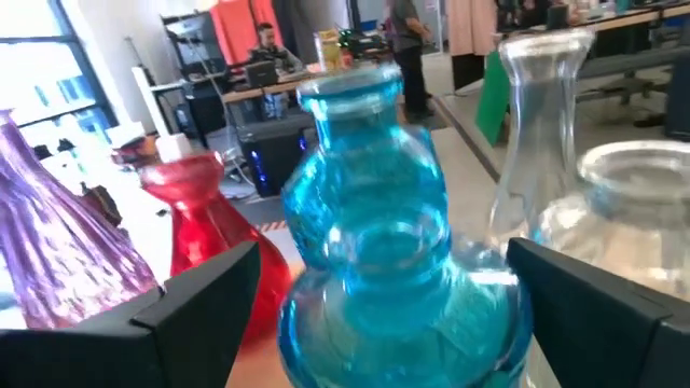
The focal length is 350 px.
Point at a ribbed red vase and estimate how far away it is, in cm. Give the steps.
Pixel: (211, 227)
Endpoints: (171, 274), (250, 224)
Size in the image = sqrt((250 - 171)**2 + (274 - 224)**2) = 93 px
Real size ~ 4.8 cm
Depth = focal length * real size / size in the image = 350 * 4.8 / 93 = 18.1 cm
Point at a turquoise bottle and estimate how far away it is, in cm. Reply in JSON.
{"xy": [405, 316], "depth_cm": 8.2}
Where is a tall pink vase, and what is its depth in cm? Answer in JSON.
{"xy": [80, 271], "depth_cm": 19.6}
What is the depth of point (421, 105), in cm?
432.0
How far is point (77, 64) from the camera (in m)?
4.300
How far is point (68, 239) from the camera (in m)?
0.194
